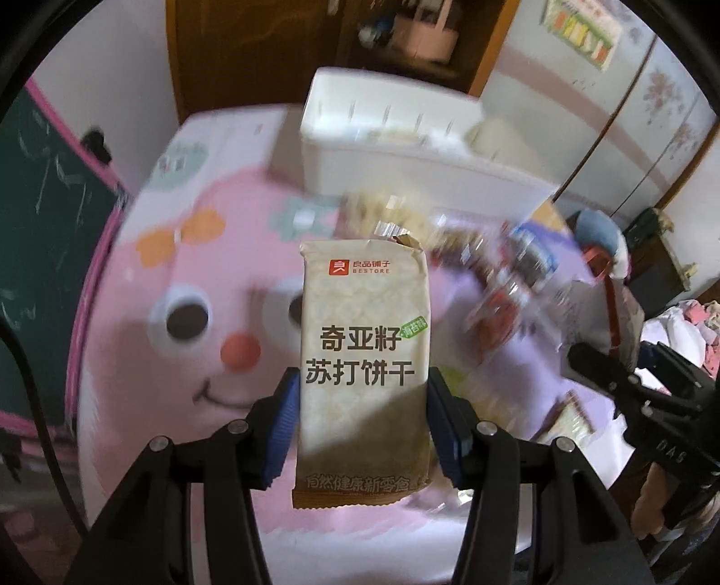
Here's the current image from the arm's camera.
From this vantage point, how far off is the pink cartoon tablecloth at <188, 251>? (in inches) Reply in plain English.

Seen from the camera, the pink cartoon tablecloth at <188, 251> lies at a depth of 9.2 inches.

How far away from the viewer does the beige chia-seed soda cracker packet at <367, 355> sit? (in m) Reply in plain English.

The beige chia-seed soda cracker packet at <367, 355> appears at a camera distance of 0.112 metres.

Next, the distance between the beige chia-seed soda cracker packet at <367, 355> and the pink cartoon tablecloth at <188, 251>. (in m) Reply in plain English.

The pink cartoon tablecloth at <188, 251> lies at a distance from the beige chia-seed soda cracker packet at <367, 355> of about 0.221 metres.

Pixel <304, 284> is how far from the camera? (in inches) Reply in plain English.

From the lens, pixel <304, 284> is about 4.9 inches away.

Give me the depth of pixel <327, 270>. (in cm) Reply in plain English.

The z-distance from the camera to pixel <327, 270> is 12.3 centimetres.

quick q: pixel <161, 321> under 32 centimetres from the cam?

yes

